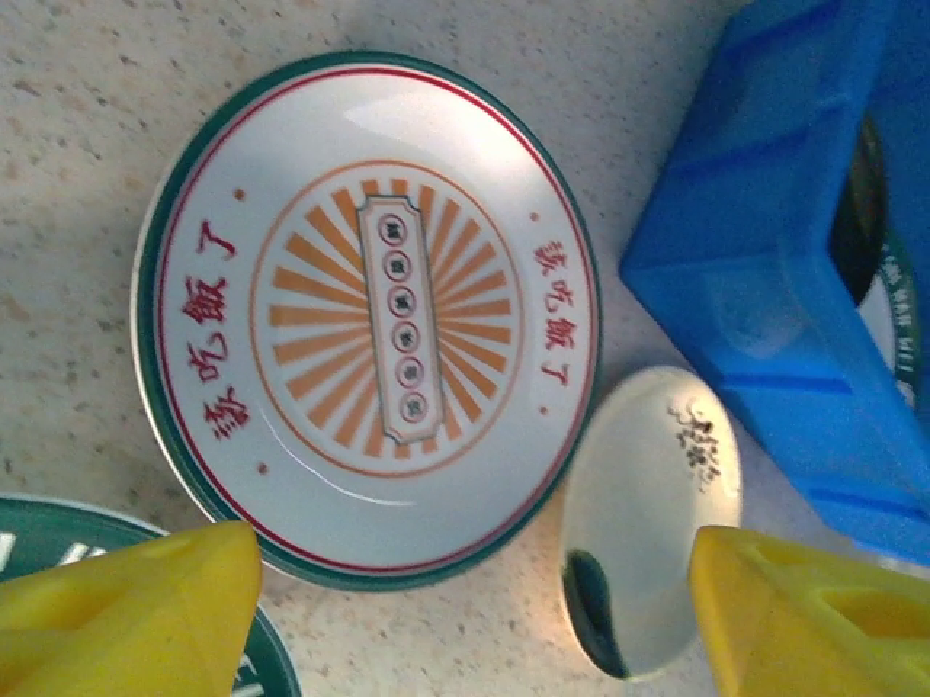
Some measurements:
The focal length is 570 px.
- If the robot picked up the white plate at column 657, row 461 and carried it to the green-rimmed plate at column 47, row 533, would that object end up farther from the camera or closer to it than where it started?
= closer
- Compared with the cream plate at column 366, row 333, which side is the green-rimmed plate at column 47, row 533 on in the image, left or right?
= left
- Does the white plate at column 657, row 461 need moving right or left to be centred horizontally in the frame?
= left
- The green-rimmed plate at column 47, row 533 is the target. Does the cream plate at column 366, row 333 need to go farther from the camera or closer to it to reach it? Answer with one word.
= closer
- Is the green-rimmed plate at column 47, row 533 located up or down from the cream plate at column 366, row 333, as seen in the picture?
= down
